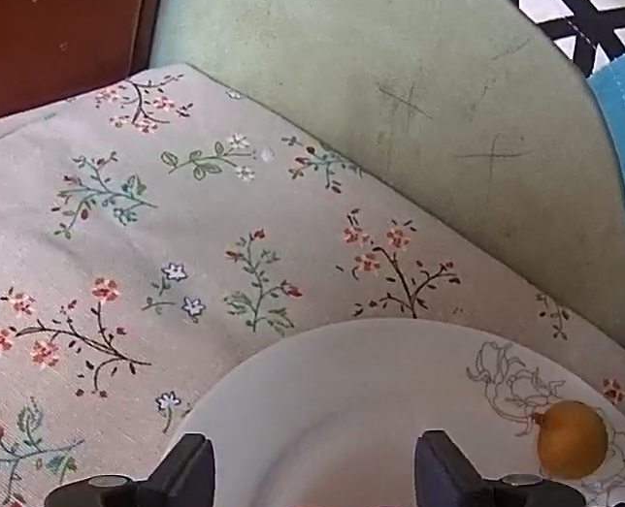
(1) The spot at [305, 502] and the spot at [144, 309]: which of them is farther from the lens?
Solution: the spot at [144, 309]
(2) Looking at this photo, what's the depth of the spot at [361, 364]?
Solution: 26.3 centimetres
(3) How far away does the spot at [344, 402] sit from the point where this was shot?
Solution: 25.3 centimetres
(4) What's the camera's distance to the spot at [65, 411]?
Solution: 23.2 centimetres
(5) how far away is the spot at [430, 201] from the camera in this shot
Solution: 34.8 centimetres
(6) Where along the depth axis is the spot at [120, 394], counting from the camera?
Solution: 24.3 centimetres
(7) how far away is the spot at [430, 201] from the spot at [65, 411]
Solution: 19.9 centimetres
